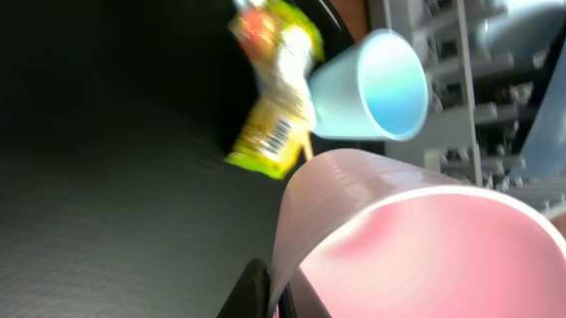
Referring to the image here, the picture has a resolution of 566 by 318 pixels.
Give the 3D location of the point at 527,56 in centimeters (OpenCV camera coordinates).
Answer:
(28.0, -11.8, 37.0)

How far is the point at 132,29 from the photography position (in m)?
0.209

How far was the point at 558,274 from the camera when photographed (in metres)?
0.091

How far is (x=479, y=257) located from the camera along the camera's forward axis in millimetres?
117

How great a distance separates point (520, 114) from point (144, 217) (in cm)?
38.5

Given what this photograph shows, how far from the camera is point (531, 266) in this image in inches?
3.91

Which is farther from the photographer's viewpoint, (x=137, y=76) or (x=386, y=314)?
(x=137, y=76)

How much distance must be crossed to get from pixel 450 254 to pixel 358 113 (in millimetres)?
117

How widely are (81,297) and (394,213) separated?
0.607ft

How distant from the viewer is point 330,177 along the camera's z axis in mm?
110

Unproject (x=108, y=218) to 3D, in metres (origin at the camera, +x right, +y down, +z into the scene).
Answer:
(-0.110, 0.037, 0.195)

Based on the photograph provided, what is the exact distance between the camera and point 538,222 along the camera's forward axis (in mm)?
84

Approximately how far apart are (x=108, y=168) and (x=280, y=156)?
0.118m

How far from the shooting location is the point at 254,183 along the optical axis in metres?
0.255

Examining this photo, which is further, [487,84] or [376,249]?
[487,84]

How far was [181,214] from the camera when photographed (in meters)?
0.221

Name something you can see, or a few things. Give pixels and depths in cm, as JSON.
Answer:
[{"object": "pink cup", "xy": [427, 249], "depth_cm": 13.5}]

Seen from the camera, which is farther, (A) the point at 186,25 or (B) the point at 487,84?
(B) the point at 487,84
